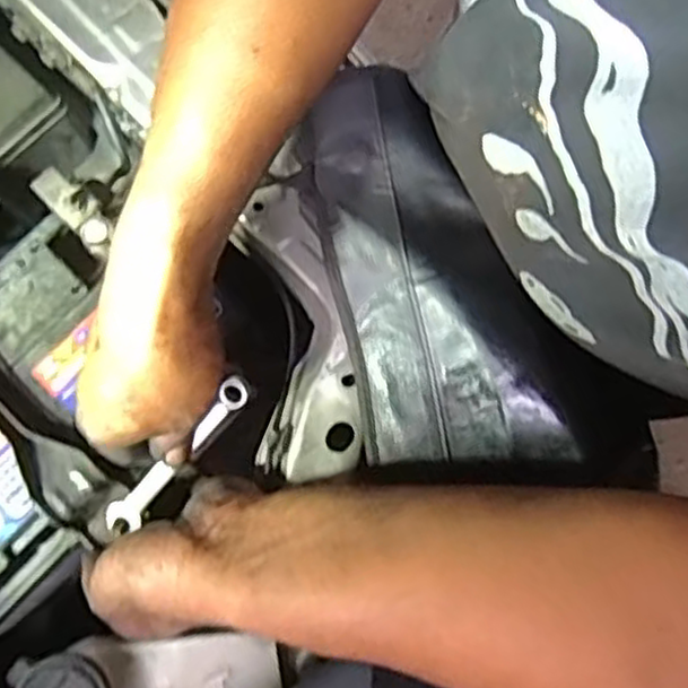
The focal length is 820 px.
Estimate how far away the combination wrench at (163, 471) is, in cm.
48.3
